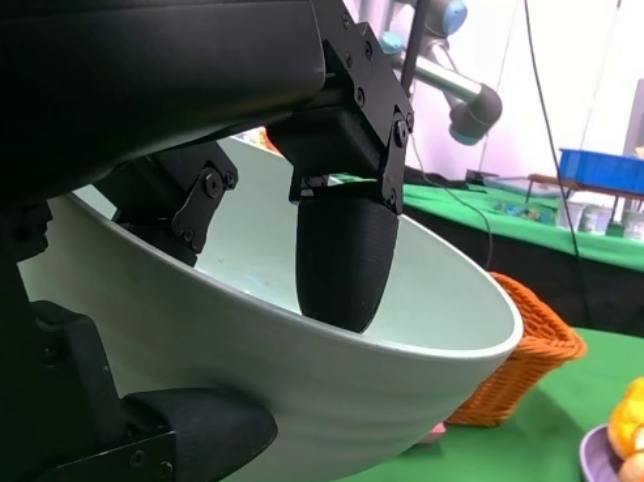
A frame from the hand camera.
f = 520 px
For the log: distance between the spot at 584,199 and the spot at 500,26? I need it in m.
Roughly 1.132m.
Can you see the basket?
Yes.
